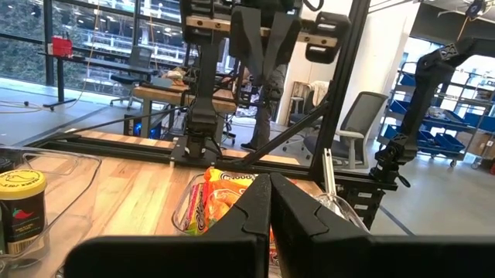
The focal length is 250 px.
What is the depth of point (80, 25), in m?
3.841
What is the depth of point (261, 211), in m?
0.070
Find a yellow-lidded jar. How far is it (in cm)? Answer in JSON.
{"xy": [23, 181], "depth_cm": 29.0}
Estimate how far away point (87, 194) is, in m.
0.478
